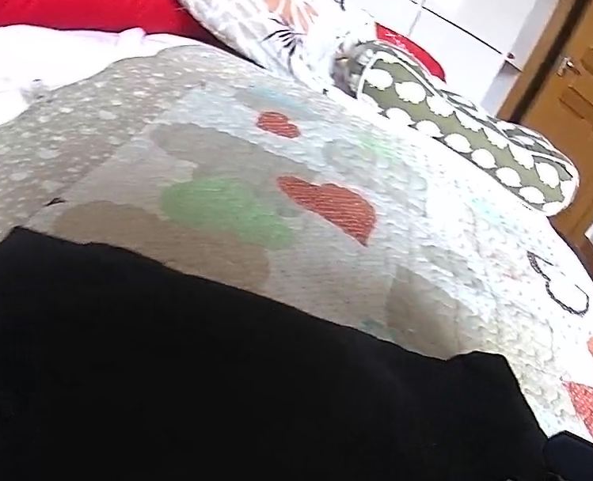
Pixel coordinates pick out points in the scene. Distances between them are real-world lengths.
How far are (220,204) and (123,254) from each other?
0.152 meters

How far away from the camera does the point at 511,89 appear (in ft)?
8.494

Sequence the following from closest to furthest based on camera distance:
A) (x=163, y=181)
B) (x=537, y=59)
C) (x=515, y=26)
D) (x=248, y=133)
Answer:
1. (x=163, y=181)
2. (x=248, y=133)
3. (x=515, y=26)
4. (x=537, y=59)

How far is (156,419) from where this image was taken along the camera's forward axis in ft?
0.511

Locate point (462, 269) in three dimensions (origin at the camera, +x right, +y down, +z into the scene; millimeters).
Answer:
(155, 19, 438)

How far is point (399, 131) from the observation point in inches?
27.88

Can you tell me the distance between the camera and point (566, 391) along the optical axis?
364 mm

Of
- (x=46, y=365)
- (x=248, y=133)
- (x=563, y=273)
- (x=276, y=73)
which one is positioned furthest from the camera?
(x=276, y=73)

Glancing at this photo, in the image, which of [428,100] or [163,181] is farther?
[428,100]

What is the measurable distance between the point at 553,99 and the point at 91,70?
2.737m

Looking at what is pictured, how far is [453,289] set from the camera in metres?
0.396

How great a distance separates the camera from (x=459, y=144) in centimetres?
74.1

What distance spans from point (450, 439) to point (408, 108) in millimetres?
595

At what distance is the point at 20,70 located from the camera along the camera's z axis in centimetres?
45.0

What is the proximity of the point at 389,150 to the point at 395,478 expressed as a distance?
0.466m

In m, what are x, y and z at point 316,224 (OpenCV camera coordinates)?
(0.016, -0.013, 0.381)

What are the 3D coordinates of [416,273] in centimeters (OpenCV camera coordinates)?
(9.7, 2.3, 39.0)

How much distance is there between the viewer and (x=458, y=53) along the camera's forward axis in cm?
201.8

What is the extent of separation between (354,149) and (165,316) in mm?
392

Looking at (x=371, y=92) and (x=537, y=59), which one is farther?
(x=537, y=59)

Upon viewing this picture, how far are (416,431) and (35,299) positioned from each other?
177 mm

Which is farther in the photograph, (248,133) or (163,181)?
(248,133)

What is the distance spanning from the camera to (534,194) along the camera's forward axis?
2.454 feet
